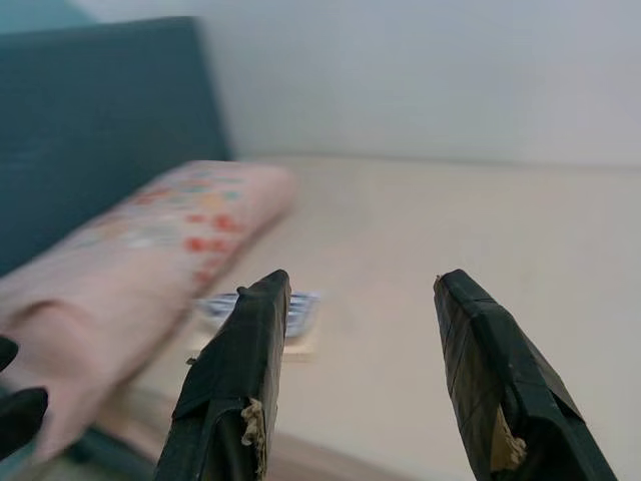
Report the depth value at pixel (411, 233). Round it. Answer: Pixel (411, 233) sits 81 cm from the camera.
Could you estimate how much farther pixel (169, 182) is from the camera than pixel (481, 348)? Round it. Answer: The depth of pixel (169, 182) exceeds that of pixel (481, 348) by 79 cm.
Which is more close to camera, pixel (592, 457) or pixel (141, 296)? Answer: Of pixel (592, 457) and pixel (141, 296), the shallower in depth is pixel (592, 457).
Distance of pixel (169, 182) relative to pixel (551, 186)? Round it. Answer: Pixel (551, 186) and pixel (169, 182) sit about 82 cm from each other.
Pixel (551, 186) vs pixel (155, 356): is the first one farther from the camera? Answer: yes
I need the actual distance from pixel (592, 457) to pixel (411, 233), not the on-screen one. Round it. Answer: Taking depth into account, pixel (592, 457) and pixel (411, 233) are 76 cm apart.
